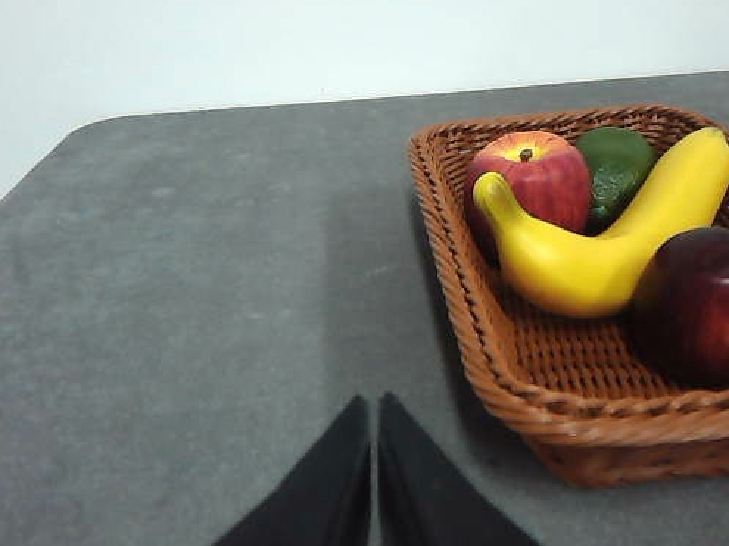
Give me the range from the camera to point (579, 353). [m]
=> 0.318
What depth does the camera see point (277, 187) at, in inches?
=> 20.8
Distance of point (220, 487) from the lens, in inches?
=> 10.9
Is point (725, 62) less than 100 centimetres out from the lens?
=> yes
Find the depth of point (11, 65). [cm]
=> 67.0
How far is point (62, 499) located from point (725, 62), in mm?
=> 739
